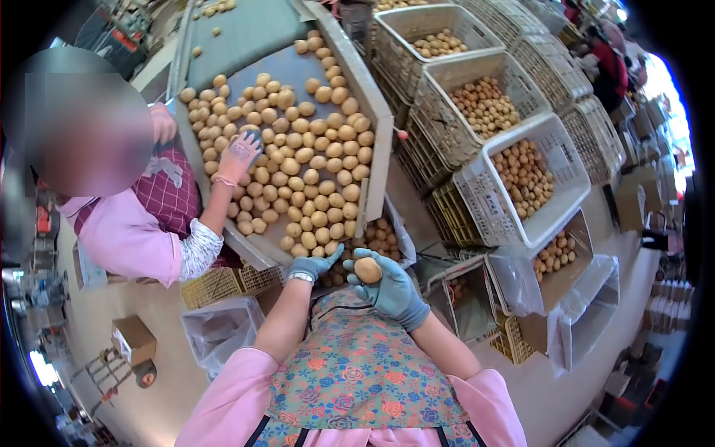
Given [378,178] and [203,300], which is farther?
[203,300]

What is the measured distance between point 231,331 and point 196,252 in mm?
827

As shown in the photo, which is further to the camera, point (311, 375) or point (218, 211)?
point (218, 211)

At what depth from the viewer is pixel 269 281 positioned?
121.9 centimetres

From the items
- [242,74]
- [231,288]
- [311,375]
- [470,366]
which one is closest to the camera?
[311,375]

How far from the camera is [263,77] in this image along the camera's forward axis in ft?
1.76

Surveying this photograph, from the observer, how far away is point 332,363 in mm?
283

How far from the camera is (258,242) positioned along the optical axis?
24.79 inches

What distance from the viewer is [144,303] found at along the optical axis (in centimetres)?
140.8

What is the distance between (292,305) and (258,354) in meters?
0.16

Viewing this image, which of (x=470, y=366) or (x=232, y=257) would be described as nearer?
(x=470, y=366)

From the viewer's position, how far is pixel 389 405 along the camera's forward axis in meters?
0.21

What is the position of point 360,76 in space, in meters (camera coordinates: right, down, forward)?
(0.030, -0.397, 0.505)

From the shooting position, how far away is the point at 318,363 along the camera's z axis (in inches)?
11.19

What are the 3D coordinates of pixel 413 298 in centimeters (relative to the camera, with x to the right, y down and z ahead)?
(12.3, 13.2, 41.4)

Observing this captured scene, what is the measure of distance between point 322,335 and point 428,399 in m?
0.21

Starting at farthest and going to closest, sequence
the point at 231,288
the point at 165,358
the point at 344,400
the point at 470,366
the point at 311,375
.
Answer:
the point at 165,358
the point at 231,288
the point at 470,366
the point at 311,375
the point at 344,400

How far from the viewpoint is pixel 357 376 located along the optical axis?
0.867ft

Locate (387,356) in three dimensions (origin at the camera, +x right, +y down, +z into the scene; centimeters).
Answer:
(5.9, 19.3, 30.8)

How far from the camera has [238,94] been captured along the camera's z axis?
600 mm

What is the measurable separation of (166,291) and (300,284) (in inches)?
68.67

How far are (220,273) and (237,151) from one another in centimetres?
101.5

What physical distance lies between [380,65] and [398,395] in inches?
46.80
